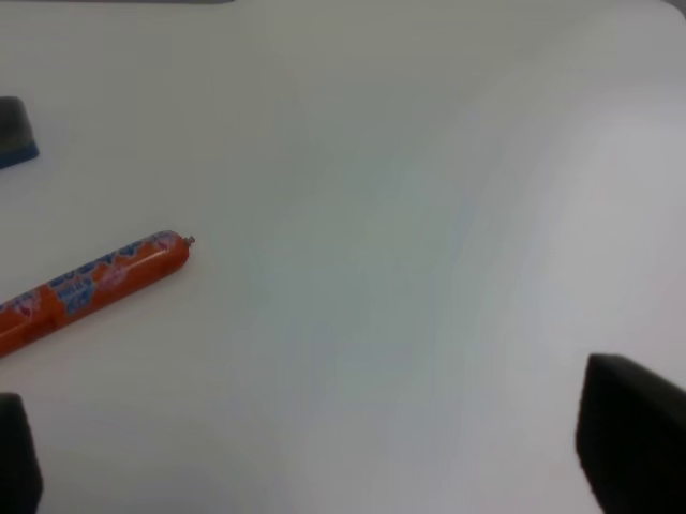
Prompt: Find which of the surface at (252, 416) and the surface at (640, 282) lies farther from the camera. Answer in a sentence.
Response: I think the surface at (640, 282).

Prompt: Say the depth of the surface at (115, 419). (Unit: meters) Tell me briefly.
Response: Maybe 0.391 m.

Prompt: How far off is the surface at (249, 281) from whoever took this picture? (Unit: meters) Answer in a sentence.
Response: It's about 0.450 m away.

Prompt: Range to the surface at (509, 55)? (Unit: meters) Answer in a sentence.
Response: It's about 0.594 m away.

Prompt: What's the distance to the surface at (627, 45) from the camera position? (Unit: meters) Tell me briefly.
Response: 0.603 m or so.

